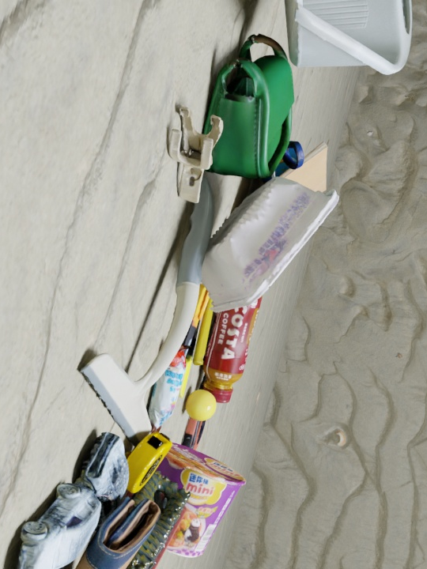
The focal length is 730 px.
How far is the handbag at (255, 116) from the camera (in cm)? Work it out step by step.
Endpoints: (257, 34), (244, 178)
True size: about 13.9 cm
Apparent size = sqrt((257 - 244)^2 + (178 - 34)^2) = 145 px
Depth = focal length * true size / apparent size = 730 * 13.9 / 145 = 70.0 cm
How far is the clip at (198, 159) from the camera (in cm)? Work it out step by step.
Endpoints: (214, 115), (186, 201)
True size: about 7.5 cm
Apparent size = sqrt((214 - 186)^2 + (201 - 115)^2) = 90 px
Depth = focal length * true size / apparent size = 730 * 7.5 / 90 = 60.8 cm
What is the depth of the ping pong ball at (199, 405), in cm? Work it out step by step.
Endpoints: (185, 404), (217, 404)
True size: about 4.2 cm
Apparent size = 217 - 185 = 32 px
Depth = focal length * true size / apparent size = 730 * 4.2 / 32 = 95.8 cm
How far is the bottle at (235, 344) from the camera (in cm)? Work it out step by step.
Endpoints: (240, 307), (216, 402)
True size: about 13.3 cm
Apparent size = sqrt((240 - 216)^2 + (402 - 307)^2) = 98 px
Depth = focal length * true size / apparent size = 730 * 13.3 / 98 = 99.1 cm
